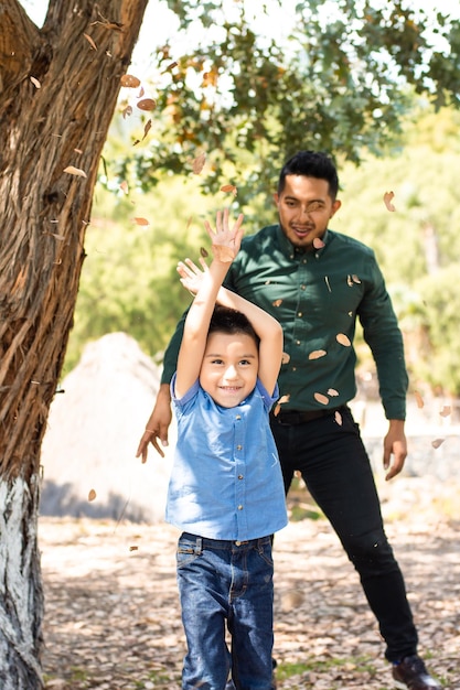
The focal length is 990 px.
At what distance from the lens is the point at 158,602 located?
6.00 metres

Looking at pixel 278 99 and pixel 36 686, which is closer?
pixel 36 686

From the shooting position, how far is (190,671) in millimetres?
2941

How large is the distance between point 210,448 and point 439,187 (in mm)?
29035

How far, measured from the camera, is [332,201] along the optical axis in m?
3.95

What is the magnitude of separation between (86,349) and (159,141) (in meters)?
4.87

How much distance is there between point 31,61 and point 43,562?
4.76 metres

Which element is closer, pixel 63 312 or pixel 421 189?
pixel 63 312

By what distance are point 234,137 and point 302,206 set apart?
10.8 feet

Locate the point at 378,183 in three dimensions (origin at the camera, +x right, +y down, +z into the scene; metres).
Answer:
(4.79, -5.19, 31.81)

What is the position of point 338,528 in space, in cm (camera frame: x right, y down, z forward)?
(41, 69, 371)

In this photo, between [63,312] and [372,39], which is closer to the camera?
[63,312]

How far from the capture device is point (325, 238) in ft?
13.1

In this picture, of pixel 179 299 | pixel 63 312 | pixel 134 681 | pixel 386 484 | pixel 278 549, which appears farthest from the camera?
pixel 179 299

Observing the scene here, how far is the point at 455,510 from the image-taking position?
31.8 ft

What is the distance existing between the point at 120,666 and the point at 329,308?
6.44ft

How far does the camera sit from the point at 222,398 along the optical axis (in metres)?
3.04

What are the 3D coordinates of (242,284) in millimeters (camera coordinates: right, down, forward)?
(49, -241, 3969)

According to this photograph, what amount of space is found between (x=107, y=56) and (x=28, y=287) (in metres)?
0.87

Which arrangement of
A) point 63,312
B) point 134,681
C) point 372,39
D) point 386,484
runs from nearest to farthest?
point 63,312 < point 134,681 < point 372,39 < point 386,484

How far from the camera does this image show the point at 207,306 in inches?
119

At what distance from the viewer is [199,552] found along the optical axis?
9.66 ft

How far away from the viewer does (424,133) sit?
128 ft
